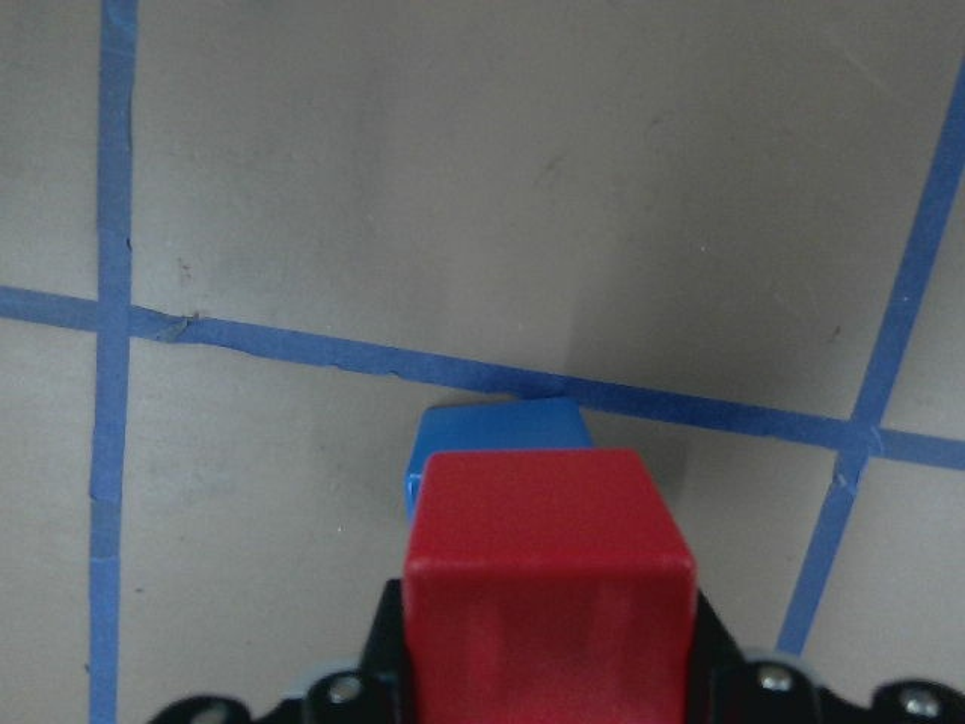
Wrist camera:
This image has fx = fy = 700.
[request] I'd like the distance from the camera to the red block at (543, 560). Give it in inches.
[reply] 4.8 inches
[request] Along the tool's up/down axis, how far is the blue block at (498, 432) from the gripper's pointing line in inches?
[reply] up 1.3 inches
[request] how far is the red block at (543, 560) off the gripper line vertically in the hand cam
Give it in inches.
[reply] up 1.1 inches
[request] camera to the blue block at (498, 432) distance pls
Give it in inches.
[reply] 7.7 inches
